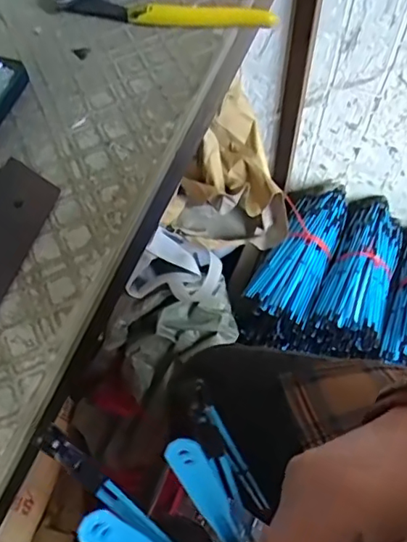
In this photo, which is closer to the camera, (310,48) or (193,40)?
(193,40)

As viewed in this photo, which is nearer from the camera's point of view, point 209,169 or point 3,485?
point 3,485

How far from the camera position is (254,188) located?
0.882m

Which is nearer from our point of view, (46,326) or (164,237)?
(46,326)

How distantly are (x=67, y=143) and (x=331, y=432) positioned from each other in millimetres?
307

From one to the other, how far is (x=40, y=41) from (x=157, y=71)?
9.3cm

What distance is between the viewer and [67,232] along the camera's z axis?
0.328 meters

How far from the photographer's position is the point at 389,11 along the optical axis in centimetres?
74.2

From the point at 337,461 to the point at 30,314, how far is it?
0.183 m

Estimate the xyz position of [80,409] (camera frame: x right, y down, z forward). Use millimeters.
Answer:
(-218, 247, 937)

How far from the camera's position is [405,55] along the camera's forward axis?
31.17 inches

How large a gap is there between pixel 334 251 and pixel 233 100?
1.070ft

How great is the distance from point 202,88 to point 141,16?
0.077 m

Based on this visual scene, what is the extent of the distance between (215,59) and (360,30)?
0.479 metres

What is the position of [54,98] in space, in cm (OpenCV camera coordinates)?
(-10.4, -11.9, 38.0)

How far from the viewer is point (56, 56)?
0.400 m

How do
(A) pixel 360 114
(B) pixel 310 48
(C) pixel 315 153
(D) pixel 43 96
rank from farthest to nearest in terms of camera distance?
(C) pixel 315 153
(A) pixel 360 114
(B) pixel 310 48
(D) pixel 43 96

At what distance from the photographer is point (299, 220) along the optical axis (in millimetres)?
983

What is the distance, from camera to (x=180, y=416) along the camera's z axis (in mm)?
600

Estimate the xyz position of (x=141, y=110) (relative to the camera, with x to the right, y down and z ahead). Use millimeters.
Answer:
(-42, -108, 372)

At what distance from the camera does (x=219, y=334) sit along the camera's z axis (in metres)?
0.932

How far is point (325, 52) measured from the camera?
848 mm

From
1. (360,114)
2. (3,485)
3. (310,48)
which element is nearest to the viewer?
(3,485)
